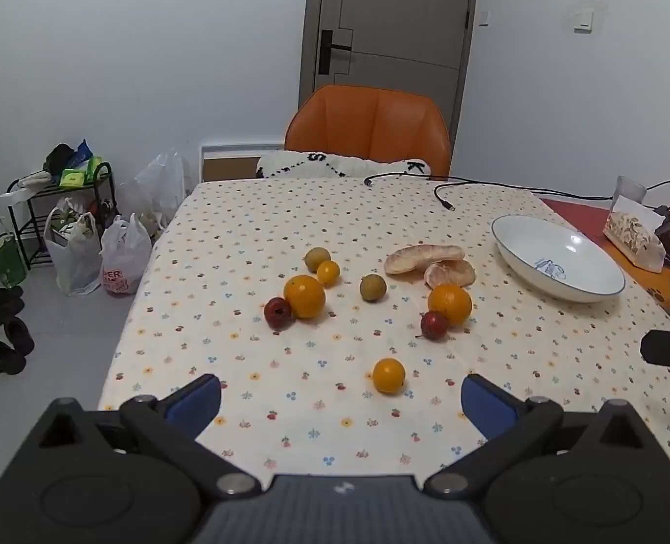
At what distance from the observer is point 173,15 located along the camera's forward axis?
1314 millimetres

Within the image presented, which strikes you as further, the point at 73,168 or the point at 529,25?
the point at 73,168

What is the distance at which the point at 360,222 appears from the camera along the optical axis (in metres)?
0.522

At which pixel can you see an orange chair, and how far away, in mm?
[369,125], 1047 mm

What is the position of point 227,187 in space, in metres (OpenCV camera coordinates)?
(-0.191, -0.152, 0.618)

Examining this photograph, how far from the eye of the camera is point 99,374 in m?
1.135

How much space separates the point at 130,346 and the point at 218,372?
0.091 metres

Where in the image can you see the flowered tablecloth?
[298,218]

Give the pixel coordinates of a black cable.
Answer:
(446, 203)

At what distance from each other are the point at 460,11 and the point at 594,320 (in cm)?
190.9

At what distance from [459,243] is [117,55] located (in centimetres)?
185.2

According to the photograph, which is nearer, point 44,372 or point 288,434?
point 288,434

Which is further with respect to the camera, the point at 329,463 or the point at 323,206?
the point at 323,206

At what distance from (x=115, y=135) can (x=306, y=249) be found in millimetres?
1725

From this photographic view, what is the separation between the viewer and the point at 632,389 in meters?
0.267

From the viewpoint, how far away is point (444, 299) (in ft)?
1.070

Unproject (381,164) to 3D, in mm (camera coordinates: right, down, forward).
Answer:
(131, -304, 996)

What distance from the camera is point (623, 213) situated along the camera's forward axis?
569 mm

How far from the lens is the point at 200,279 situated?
377 millimetres

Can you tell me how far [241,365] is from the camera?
280 millimetres

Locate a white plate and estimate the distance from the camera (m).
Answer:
(558, 258), 0.475 m

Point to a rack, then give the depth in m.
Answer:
[35,226], 1.575 m
